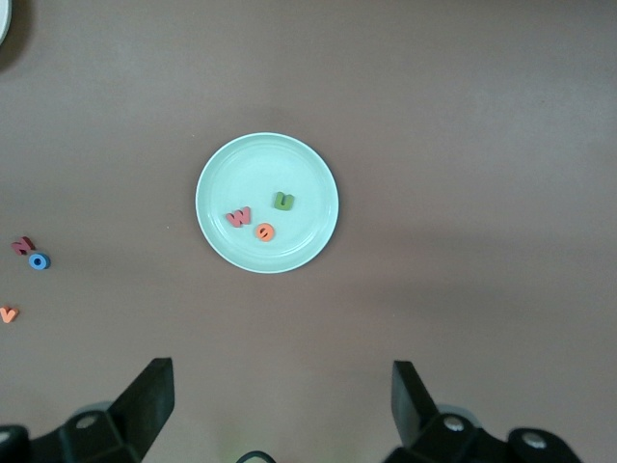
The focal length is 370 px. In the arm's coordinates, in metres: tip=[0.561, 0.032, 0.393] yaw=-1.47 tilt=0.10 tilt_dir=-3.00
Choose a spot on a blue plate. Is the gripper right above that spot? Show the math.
Blue plate: at (257, 166)
Going straight down, the gripper lands at: (299, 216)
Offset right in the picture ≈ -0.058 m
Offset up in the picture ≈ 0.072 m
Picture right, in the arm's axes = (cos(yaw), sin(yaw)) = (cos(-1.47), sin(-1.47)) = (0.101, -0.995)
Picture up, in the arm's axes = (-sin(yaw), cos(yaw)) = (0.995, 0.101)
Move = offset right × picture right + offset up × picture up = -0.058 × (0.101, -0.995) + 0.072 × (0.995, 0.101) = (0.066, 0.065) m
Target = tip + move = (0.561, 0.032) + (0.066, 0.065) = (0.627, 0.097) m
Distance to move = √(0.066² + 0.065²) = 0.093 m
Lined up (within 0.02 m)? 0.093 ≥ 0.02, so no
